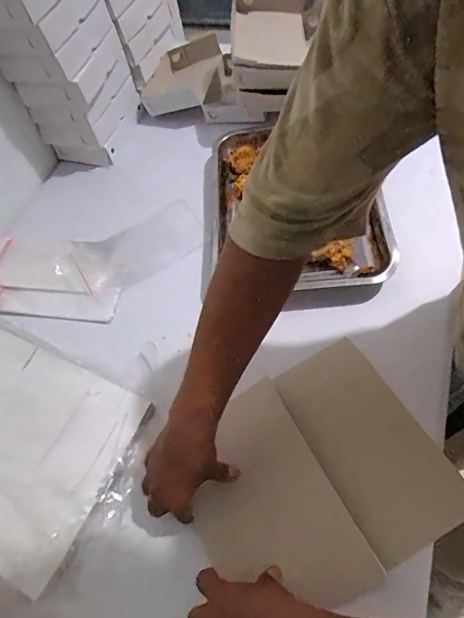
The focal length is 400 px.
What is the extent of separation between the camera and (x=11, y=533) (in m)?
0.432

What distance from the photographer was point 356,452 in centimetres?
48.5

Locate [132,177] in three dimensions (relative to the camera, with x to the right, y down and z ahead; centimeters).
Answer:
(-18.5, -24.5, 74.9)

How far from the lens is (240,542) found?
437mm

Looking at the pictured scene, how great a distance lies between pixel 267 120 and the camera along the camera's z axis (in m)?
0.763

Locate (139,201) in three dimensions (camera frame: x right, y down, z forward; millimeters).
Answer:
(-167, -194, 727)

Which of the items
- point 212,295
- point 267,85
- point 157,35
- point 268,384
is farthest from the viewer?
point 157,35

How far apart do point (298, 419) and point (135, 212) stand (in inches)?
17.76

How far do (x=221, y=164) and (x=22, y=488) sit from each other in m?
0.565

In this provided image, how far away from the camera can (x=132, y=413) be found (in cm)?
50.5

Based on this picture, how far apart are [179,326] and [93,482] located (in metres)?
0.229

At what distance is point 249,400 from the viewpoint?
1.676 ft

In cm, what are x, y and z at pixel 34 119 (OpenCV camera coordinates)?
(-34.8, -33.3, 70.9)

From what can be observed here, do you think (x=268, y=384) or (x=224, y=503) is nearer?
(x=224, y=503)

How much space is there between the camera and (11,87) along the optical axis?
0.643 meters

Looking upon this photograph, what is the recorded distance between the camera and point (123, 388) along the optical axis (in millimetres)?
529

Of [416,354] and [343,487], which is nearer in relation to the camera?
[343,487]

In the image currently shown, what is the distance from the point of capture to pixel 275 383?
0.522m

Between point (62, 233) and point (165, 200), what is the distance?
0.189 m

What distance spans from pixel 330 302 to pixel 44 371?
0.411m

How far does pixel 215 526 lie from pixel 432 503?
24.1cm

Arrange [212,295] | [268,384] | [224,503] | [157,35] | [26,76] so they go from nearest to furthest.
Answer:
1. [212,295]
2. [224,503]
3. [268,384]
4. [26,76]
5. [157,35]

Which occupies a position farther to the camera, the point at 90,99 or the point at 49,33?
the point at 90,99
